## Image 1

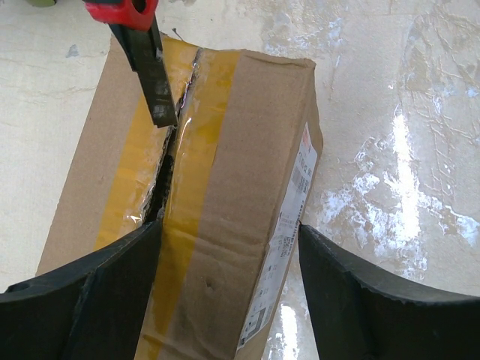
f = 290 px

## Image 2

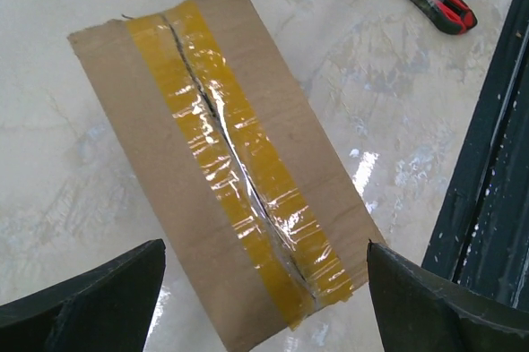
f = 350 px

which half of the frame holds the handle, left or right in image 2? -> right
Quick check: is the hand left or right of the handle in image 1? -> right
